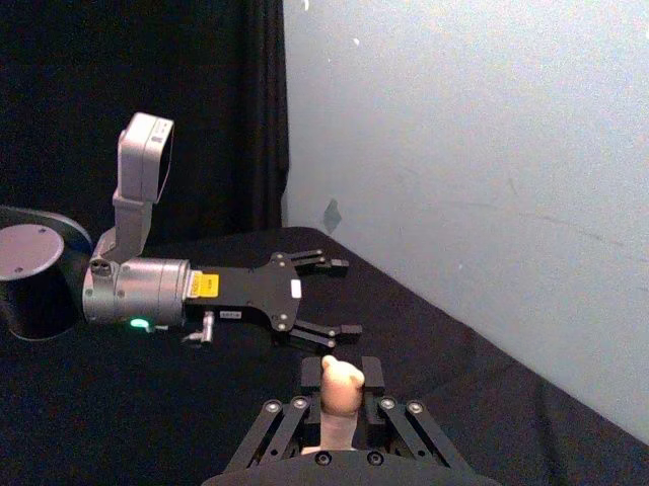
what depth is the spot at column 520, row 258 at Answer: About 47.0 cm.
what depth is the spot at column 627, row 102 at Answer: About 35.5 cm.
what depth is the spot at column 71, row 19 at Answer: About 70.3 cm.
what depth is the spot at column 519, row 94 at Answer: About 43.8 cm.
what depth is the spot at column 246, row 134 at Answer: About 92.3 cm.
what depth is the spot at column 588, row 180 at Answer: About 39.2 cm.
